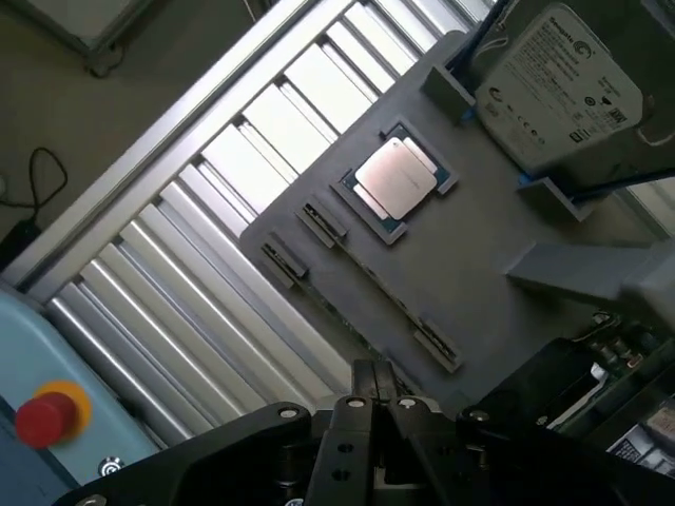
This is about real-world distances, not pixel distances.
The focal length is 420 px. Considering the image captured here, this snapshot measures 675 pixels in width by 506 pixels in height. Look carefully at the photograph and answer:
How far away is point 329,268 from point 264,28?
6.68 inches

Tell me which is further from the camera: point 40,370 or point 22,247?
point 22,247

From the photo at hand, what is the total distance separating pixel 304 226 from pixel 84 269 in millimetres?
161

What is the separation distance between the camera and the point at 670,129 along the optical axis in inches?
6.28

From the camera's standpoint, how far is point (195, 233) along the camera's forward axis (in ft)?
0.961

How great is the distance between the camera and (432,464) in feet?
0.259

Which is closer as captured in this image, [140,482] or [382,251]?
[140,482]

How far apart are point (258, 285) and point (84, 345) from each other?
0.133m

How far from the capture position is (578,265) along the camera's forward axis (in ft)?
0.686

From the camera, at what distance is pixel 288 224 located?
0.927ft

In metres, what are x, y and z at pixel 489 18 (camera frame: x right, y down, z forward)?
(0.072, -0.113, 0.194)

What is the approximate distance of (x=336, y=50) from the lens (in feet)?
0.939

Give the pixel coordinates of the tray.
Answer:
(479, 237)

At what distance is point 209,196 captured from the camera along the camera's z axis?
0.290m

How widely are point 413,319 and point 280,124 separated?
162 millimetres

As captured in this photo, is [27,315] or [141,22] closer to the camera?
[27,315]

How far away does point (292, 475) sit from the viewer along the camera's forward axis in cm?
10.0

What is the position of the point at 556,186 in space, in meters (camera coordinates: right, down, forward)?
(0.136, -0.044, 0.255)
